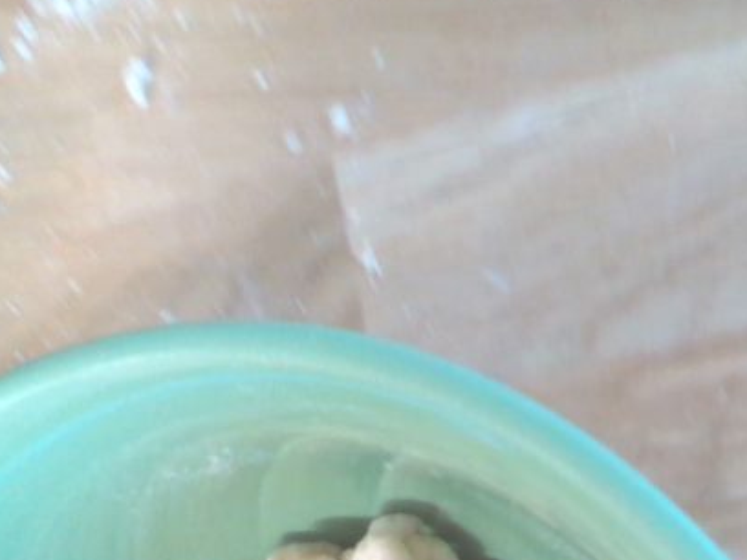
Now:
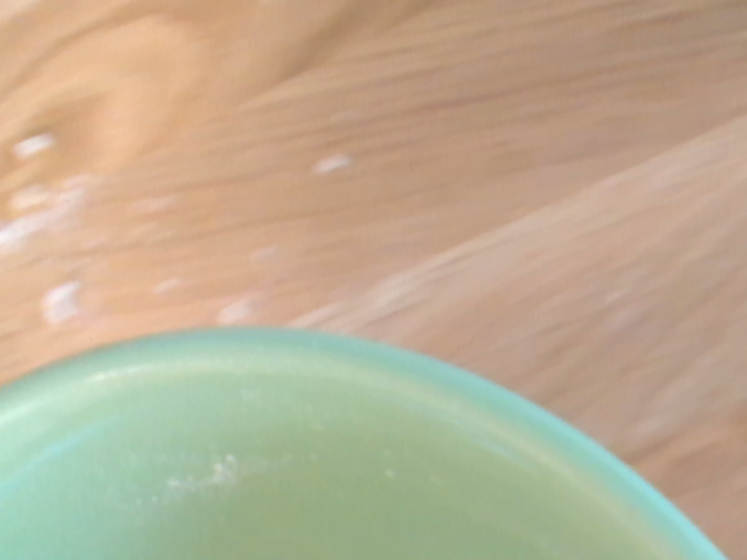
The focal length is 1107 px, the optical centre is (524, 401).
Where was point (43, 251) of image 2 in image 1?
[114, 23]
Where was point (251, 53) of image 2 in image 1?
out of view
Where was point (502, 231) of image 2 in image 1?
[661, 68]
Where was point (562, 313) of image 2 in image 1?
[720, 167]
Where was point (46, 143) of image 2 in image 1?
out of view
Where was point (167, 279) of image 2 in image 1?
[262, 73]
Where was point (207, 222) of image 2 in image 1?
[316, 15]
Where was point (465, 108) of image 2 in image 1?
out of view
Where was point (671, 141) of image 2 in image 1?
out of view
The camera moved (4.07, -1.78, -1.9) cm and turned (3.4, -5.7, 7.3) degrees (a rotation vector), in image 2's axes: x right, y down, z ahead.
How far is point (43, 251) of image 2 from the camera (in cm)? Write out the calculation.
Same point in image 1: (114, 23)
Lens distortion: small
Without the rotation = (114, 23) rotated by (-3.4, 5.7, -7.3) degrees = (203, 151)
Shift in x = 203 − 43 = 160 px
Pixels from centre = 203 − 524 = -321 px
Depth = (focal length × move right − pixels from centre × move ahead) ÷ shift = (1107 × 4.07 − (-321) × (-1.9)) ÷ 160 = (4505.49 − 609.9) ÷ 160 = 3895.59 ÷ 160 = 24.3 cm
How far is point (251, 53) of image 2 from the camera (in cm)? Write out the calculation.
Same point in image 1: out of view, so can't triangulate
Estimated depth ≈ 23.6 cm
